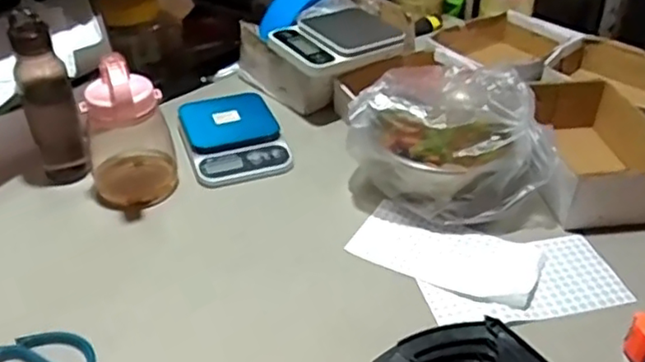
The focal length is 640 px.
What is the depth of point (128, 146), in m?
0.810
